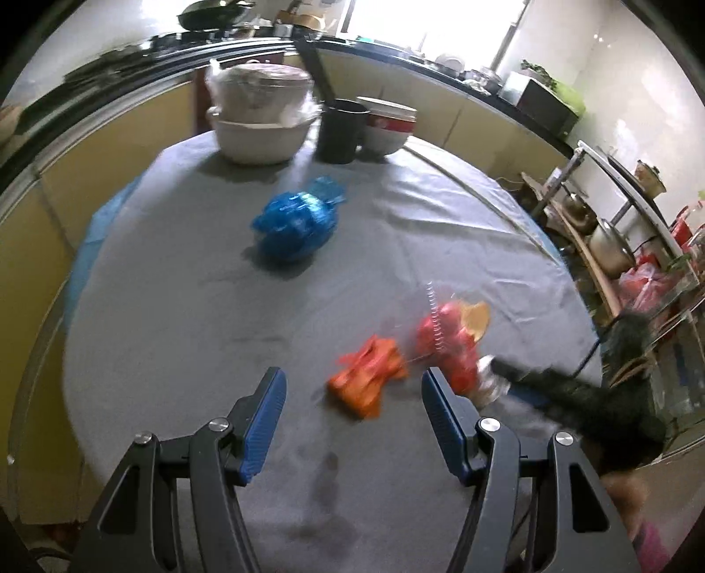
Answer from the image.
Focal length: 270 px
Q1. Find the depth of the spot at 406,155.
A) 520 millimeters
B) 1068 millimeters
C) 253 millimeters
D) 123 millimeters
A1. A

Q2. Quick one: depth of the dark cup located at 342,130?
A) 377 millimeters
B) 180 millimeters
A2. A

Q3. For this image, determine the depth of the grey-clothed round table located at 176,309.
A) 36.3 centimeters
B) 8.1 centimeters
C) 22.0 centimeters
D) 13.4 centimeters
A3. C

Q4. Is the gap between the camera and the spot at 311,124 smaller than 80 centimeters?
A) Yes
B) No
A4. A

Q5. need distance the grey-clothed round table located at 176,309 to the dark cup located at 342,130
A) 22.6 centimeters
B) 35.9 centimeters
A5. B

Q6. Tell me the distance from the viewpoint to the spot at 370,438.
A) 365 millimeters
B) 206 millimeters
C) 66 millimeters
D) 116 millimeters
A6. B

